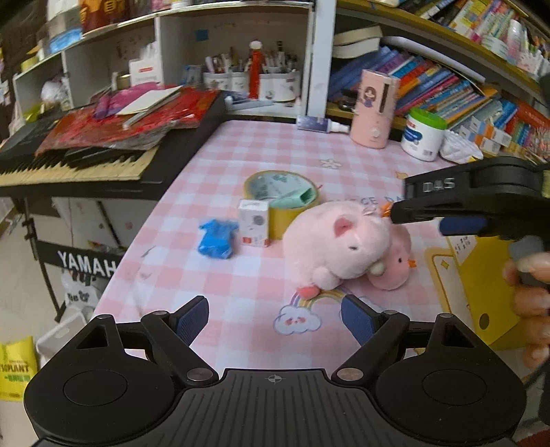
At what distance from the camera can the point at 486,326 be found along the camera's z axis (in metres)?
0.190

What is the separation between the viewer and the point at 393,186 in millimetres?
394

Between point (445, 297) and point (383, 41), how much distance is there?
608 mm

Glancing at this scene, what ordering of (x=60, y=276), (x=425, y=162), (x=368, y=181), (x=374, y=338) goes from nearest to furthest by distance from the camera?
(x=374, y=338) < (x=368, y=181) < (x=425, y=162) < (x=60, y=276)

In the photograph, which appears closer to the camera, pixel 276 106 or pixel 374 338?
pixel 374 338

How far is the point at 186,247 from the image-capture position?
0.912 ft

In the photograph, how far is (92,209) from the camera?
35.27 inches

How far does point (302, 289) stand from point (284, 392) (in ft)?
0.581

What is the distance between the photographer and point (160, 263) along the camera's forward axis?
0.258 meters

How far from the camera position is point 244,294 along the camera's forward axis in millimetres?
241

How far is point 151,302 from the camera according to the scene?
0.225m

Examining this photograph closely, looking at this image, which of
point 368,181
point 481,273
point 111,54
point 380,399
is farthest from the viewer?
point 111,54

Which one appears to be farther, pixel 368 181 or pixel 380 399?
pixel 368 181

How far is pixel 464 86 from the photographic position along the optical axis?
47.0 centimetres

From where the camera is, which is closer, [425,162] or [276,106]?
[425,162]

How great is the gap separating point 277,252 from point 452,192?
0.639 feet

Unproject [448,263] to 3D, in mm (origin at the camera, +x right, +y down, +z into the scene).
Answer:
(223, 33, 279)

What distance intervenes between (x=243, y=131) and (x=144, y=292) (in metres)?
0.408

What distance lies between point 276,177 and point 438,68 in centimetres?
58.5

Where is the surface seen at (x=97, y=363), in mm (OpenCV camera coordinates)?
(-52, 37, 55)

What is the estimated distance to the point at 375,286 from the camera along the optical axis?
0.809 feet

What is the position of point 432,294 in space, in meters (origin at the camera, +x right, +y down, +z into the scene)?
(0.176, 0.064, 0.245)

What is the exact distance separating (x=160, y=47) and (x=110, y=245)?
0.915 metres
